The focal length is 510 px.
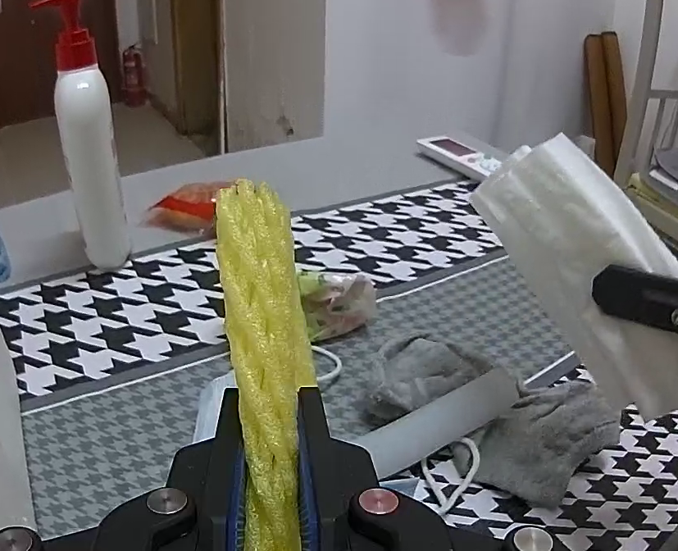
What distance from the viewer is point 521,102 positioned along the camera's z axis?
6.068 feet

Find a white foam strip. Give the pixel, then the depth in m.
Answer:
(437,424), 0.228 m

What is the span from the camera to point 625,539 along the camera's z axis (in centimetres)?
19.1

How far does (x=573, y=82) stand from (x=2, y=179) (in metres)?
2.872

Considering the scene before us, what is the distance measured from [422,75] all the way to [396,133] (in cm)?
104.0

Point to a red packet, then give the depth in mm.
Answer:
(184, 202), 394 mm

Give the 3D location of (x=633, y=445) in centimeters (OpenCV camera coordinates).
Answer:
(16.9, 9.4, 23.9)

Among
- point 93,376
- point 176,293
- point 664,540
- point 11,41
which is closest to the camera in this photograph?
point 664,540

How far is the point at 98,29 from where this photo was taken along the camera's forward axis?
9.952 feet

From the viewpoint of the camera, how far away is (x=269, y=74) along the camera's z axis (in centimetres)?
165.8

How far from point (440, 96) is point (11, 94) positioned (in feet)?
10.002

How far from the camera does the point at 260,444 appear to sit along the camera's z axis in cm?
9.8

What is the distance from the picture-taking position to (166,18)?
2.517 m

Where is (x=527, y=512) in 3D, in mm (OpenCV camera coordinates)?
(91, 109, 207)

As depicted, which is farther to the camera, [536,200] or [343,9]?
[343,9]

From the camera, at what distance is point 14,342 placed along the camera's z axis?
0.272m

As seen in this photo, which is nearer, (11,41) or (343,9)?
(343,9)

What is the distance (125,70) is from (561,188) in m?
3.698

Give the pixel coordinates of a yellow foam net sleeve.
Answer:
(261, 324)

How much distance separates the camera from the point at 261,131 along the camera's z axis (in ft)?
6.004
